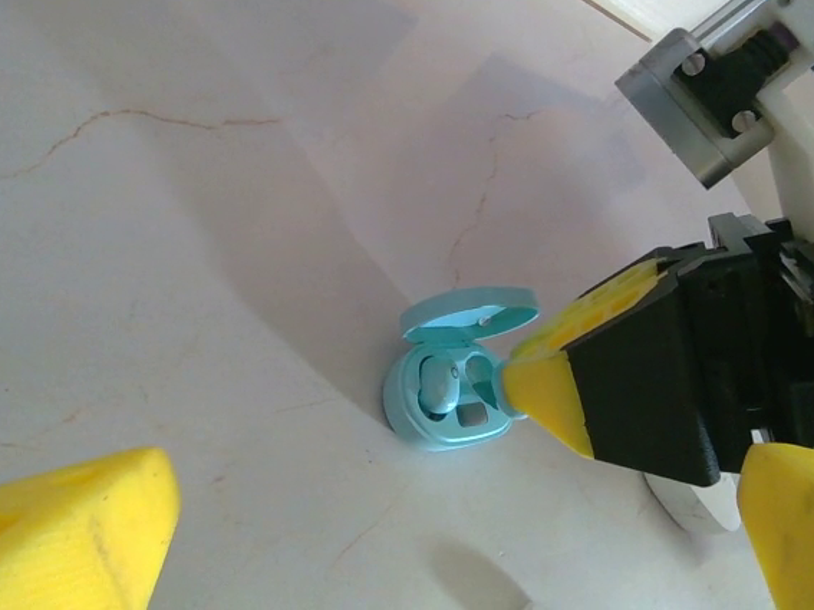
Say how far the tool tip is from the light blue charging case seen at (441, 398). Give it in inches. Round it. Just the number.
4
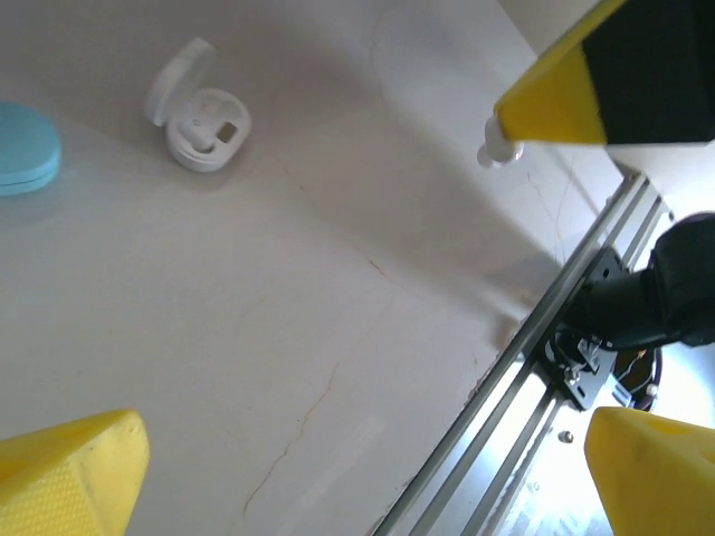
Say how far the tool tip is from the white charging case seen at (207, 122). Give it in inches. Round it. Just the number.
9
